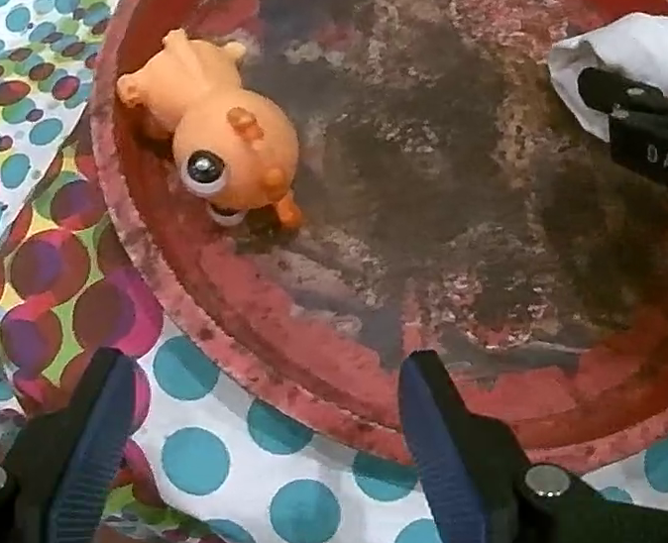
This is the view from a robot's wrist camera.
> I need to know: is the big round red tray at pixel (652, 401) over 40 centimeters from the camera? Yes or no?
No
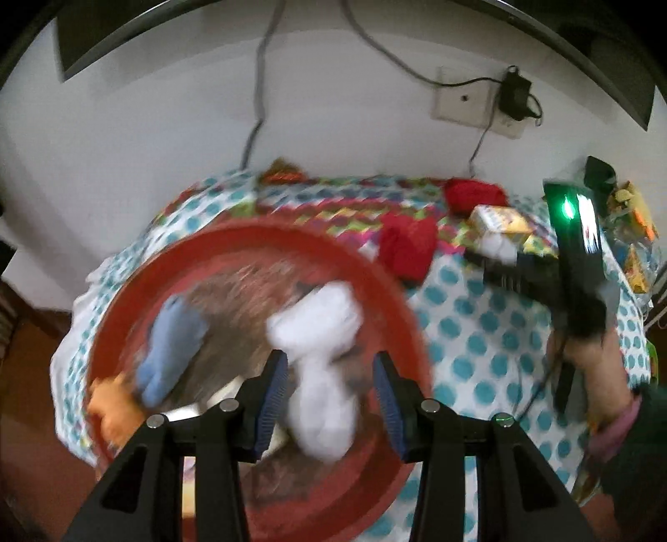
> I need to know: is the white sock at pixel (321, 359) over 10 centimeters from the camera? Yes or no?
Yes
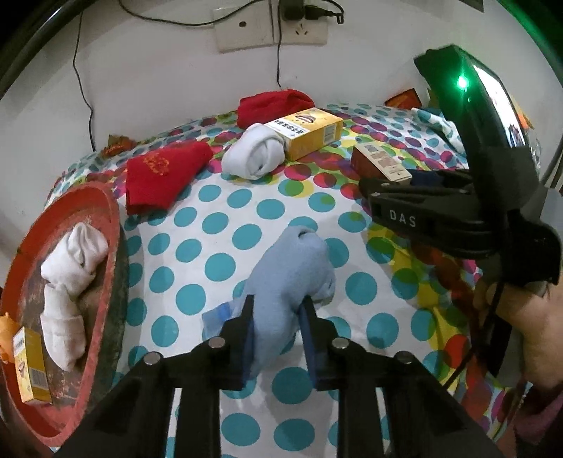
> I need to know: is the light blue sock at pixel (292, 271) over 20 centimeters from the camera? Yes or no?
No
